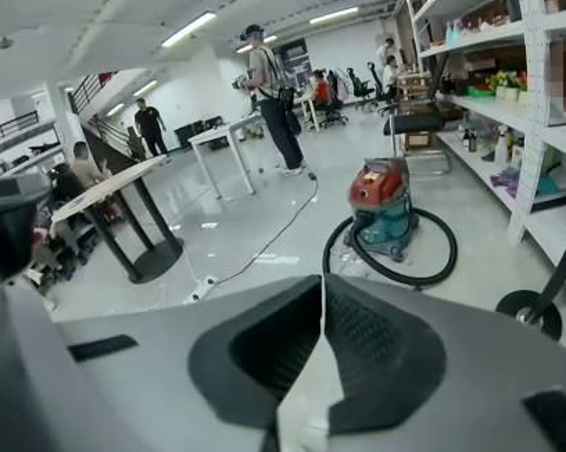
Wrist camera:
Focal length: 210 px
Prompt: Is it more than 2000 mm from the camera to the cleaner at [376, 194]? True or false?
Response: false

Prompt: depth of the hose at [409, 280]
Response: 824 mm

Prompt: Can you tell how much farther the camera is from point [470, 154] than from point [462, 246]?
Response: 266 mm

